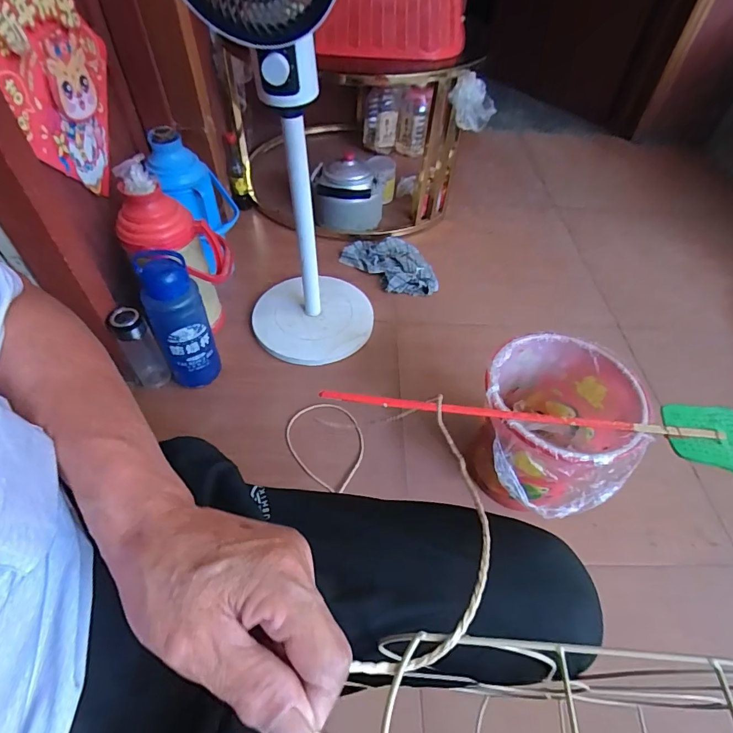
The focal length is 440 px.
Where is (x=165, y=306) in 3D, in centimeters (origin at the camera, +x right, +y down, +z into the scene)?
(-36.1, -10.9, 78.6)

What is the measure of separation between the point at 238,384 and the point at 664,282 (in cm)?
121.3

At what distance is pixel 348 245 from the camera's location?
129.7 cm

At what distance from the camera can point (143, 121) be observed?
104.3 cm

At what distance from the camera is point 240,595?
0.670 ft

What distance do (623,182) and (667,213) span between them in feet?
0.69

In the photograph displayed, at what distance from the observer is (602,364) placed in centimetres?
74.2

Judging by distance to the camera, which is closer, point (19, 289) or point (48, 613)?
point (48, 613)

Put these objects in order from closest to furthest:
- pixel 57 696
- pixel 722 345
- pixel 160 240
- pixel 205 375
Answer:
pixel 57 696, pixel 160 240, pixel 205 375, pixel 722 345

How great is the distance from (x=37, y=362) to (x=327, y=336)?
77.6cm

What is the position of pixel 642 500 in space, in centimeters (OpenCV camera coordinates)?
(53.4, 25.9, 84.3)

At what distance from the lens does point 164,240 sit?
860 millimetres

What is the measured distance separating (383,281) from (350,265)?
4.61 inches

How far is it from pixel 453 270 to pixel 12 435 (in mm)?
1219

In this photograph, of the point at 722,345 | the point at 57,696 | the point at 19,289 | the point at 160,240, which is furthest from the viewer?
the point at 722,345

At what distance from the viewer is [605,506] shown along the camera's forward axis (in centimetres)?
83.1

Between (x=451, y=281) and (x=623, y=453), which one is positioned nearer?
(x=623, y=453)

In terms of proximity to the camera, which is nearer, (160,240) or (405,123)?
(160,240)

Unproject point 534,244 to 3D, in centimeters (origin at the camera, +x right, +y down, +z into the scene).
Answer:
(52.9, -38.4, 137.7)

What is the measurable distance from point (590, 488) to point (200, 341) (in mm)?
739

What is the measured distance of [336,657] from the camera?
0.654ft

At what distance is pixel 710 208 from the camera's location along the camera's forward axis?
58.67 inches

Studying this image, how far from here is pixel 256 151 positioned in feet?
5.14
